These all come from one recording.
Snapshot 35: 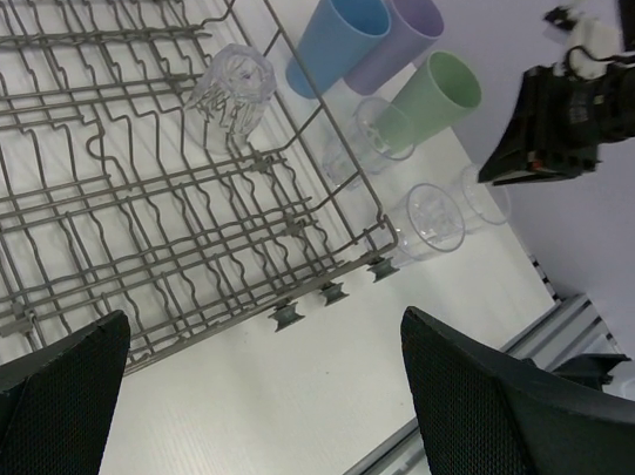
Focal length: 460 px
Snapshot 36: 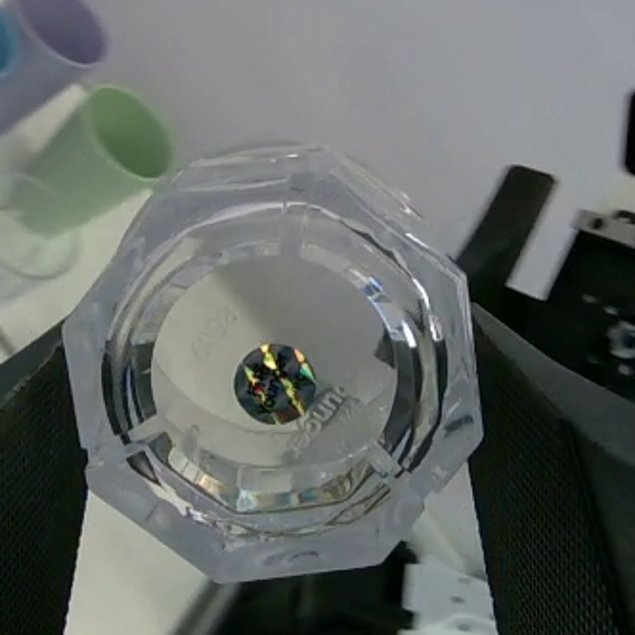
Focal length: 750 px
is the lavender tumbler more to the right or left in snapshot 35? right
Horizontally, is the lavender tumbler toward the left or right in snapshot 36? left
